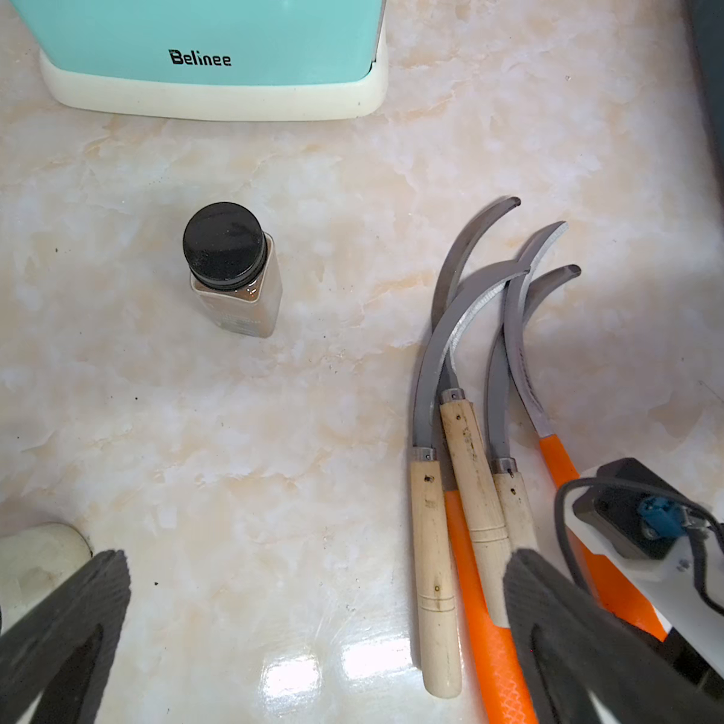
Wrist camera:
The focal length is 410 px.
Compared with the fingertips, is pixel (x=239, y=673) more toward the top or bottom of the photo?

Bottom

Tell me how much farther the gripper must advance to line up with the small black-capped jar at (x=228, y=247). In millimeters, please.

Approximately 143 mm

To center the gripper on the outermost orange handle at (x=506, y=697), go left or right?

Right

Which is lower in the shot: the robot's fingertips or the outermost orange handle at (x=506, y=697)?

The outermost orange handle at (x=506, y=697)

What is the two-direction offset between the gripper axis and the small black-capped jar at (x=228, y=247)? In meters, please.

Left by 0.04 m and up by 0.04 m

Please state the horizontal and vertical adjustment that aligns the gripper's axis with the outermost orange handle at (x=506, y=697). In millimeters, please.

Right by 115 mm and down by 193 mm

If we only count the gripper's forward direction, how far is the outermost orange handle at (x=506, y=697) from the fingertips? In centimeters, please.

Approximately 6 cm

